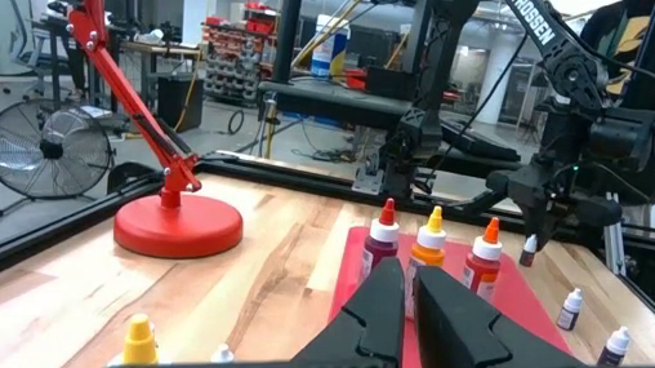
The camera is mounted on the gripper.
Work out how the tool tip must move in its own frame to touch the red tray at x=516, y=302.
Right: 15.0 centimeters; down: 21.1 centimeters; forward: 31.4 centimeters
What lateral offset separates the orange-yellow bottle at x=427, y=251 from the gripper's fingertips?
Right: 4.2 centimeters
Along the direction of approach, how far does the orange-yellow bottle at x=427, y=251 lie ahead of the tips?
28.4 centimeters
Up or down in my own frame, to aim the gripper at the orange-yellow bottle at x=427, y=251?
Down
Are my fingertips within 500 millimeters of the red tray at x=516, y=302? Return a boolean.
True
